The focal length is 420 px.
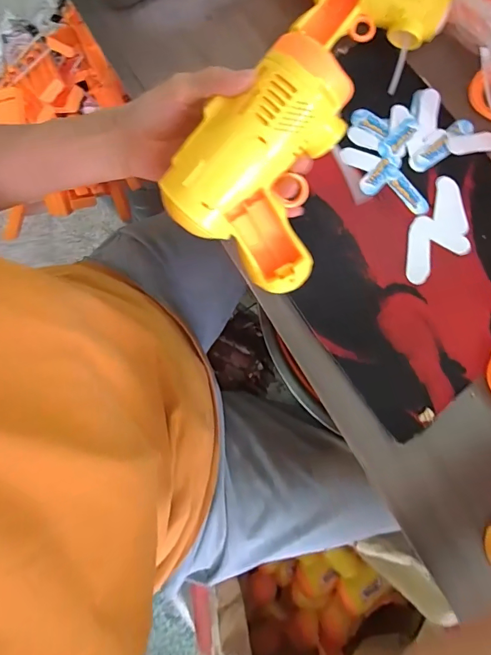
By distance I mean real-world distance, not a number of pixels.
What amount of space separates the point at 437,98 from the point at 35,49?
50.3 cm

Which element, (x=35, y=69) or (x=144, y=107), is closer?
(x=144, y=107)

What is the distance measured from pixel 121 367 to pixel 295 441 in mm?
286

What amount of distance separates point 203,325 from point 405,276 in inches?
10.20

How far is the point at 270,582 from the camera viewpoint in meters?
0.960

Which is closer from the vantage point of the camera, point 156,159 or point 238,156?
point 238,156

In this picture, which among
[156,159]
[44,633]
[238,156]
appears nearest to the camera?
[44,633]

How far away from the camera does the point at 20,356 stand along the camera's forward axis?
234 millimetres

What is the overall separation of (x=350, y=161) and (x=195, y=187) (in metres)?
0.193

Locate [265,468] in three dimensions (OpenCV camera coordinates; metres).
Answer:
(0.024, 0.139, 0.517)

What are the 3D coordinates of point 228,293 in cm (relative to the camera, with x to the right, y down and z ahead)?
(-2.0, -5.3, 51.9)

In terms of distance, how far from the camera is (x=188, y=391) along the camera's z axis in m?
0.414

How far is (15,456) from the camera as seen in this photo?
211 millimetres

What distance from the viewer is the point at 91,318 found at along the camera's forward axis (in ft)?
1.002

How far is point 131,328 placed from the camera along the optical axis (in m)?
0.359

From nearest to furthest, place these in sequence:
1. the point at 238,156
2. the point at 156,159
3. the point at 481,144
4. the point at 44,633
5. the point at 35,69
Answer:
the point at 44,633, the point at 238,156, the point at 156,159, the point at 481,144, the point at 35,69

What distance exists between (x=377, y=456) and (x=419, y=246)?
0.576 ft

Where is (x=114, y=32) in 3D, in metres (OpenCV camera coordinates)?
(-0.146, -0.326, 0.393)

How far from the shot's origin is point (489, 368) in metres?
0.355

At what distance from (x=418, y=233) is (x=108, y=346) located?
0.273 metres

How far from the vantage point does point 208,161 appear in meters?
0.229

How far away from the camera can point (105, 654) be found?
0.224 metres

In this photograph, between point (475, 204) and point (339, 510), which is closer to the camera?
point (475, 204)
